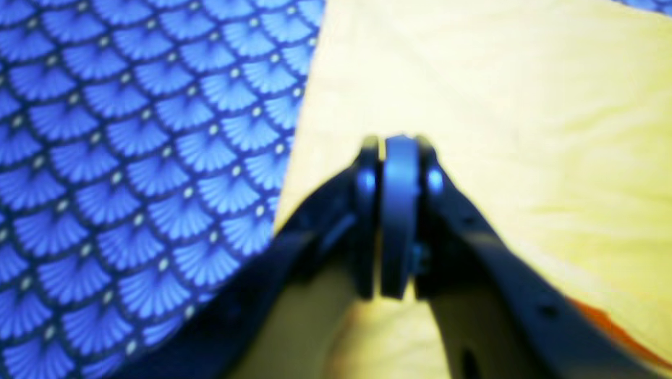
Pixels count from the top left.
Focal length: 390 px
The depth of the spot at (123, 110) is twenty-four centimetres.
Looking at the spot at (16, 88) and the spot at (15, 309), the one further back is the spot at (16, 88).
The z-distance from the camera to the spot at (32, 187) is twenty-three centimetres.
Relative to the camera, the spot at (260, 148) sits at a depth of twenty-four centimetres.
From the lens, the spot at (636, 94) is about twenty-seven centimetres away.
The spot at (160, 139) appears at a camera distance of twenty-four centimetres.
